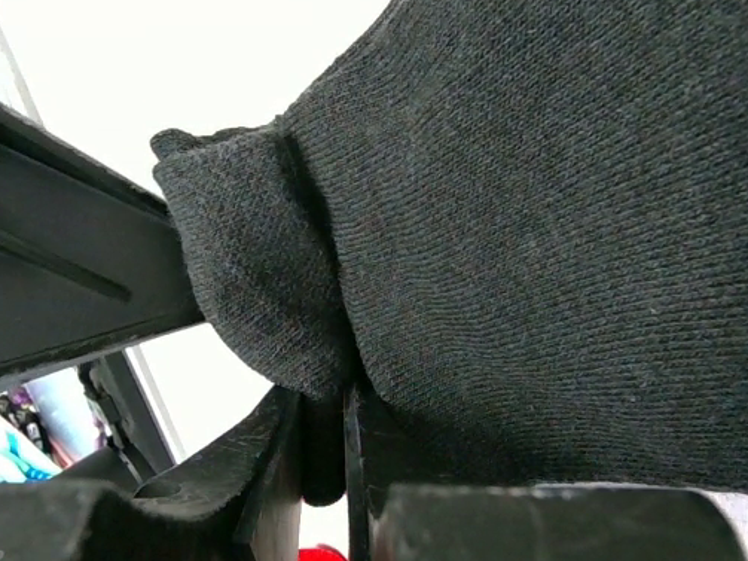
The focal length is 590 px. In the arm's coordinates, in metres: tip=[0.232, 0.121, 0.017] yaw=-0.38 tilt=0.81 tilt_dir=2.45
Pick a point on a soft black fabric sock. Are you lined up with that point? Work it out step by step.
Soft black fabric sock: pixel (552, 161)
Going straight down, the gripper lands at: (338, 372)
Offset right in the picture ~ 0.043 m
Offset up in the picture ~ 0.069 m
Picture right, in the arm's axes = (cos(yaw), sin(yaw)) = (cos(-0.38), sin(-0.38)) = (0.929, -0.371)
Picture up, in the arm's axes = (-sin(yaw), cos(yaw)) = (0.371, 0.929)
Move = offset right * picture right + offset up * picture up = 0.043 * (0.929, -0.371) + 0.069 * (0.371, 0.929) = (0.066, 0.048) m
Target = tip + move = (0.232, 0.121) + (0.066, 0.048) = (0.298, 0.169) m
Distance to move = sqrt(0.066**2 + 0.048**2) = 0.082 m
Lined up (within 0.02 m)? 0.082 >= 0.02, so no
